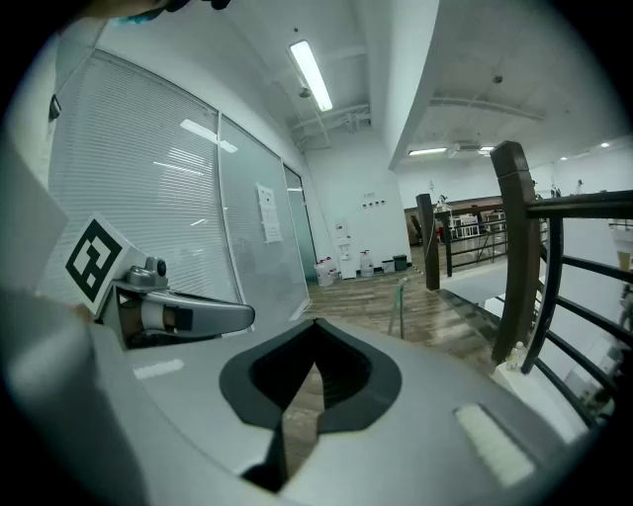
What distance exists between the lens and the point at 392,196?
2894 millimetres

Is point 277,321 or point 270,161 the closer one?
point 277,321

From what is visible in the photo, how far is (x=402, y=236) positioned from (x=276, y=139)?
9.979 ft

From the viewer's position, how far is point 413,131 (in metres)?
1.476

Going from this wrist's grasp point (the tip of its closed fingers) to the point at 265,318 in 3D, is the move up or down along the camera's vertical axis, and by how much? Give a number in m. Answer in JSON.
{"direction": "down", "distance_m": 0.671}

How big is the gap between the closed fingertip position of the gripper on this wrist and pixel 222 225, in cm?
122.5

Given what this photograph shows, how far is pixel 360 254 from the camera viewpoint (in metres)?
3.141

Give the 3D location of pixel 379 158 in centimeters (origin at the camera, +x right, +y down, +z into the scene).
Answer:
(139.3, -190.5, 285.4)

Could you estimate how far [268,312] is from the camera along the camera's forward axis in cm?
141.1

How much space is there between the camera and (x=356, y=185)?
3.069 m

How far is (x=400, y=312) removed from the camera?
68.6cm

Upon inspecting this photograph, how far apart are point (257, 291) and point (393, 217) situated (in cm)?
290.9

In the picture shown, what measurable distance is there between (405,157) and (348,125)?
117.10 inches

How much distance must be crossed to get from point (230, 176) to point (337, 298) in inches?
83.63

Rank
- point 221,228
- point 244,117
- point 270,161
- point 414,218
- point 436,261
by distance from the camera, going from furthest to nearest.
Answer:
1. point 414,218
2. point 270,161
3. point 436,261
4. point 244,117
5. point 221,228

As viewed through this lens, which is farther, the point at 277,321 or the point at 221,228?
the point at 277,321

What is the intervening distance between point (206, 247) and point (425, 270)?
8.109ft

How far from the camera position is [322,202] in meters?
3.303

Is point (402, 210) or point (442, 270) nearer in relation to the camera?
point (442, 270)

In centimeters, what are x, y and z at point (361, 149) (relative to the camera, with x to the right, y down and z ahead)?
(102.6, -214.6, 292.9)

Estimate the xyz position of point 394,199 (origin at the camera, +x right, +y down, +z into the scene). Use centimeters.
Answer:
(167.1, -99.1, 289.2)

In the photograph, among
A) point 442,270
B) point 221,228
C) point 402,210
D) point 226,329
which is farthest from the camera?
point 402,210

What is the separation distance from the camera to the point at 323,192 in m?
3.274

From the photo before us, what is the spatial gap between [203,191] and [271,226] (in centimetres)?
86.7

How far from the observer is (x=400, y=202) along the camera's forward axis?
9.398ft

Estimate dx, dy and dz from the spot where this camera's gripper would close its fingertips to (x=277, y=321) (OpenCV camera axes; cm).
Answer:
(-41.1, 78.2, 140.3)

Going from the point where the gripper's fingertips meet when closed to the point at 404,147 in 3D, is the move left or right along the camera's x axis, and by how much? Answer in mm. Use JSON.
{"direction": "right", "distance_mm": 1411}
